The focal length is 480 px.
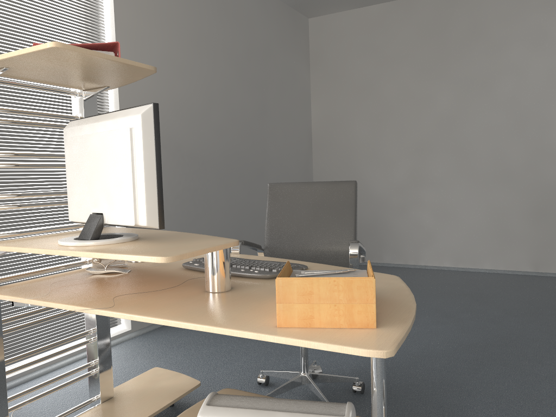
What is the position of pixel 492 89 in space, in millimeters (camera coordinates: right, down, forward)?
(2207, -1225, 4948)

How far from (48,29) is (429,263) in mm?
4305

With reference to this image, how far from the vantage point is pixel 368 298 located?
3.54 feet

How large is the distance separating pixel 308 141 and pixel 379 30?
149cm

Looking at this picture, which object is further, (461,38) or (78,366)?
(461,38)

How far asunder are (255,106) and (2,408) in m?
3.63

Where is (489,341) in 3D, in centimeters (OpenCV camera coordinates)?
(133, 84, 304)

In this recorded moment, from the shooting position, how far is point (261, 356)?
9.54 feet

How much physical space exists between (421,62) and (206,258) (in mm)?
4549

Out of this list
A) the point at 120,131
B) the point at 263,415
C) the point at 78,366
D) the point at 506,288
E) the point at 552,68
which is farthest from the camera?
the point at 552,68

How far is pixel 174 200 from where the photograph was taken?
12.3ft

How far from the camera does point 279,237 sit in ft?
8.30

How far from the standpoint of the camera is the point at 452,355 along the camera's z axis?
282 centimetres

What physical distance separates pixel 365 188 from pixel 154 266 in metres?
4.06

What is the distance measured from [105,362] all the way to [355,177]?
163 inches

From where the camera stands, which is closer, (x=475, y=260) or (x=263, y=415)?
(x=263, y=415)

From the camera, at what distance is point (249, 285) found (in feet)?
5.10

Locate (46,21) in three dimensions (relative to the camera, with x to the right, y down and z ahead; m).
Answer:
(-1.37, -1.11, 2.86)

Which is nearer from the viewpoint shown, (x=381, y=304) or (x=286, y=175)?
(x=381, y=304)

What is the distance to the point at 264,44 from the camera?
16.2 feet

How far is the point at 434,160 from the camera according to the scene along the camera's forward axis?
5277 millimetres

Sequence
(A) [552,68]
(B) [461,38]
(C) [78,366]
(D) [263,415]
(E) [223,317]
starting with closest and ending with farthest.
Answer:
(E) [223,317] → (D) [263,415] → (C) [78,366] → (A) [552,68] → (B) [461,38]

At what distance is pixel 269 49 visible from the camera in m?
5.03
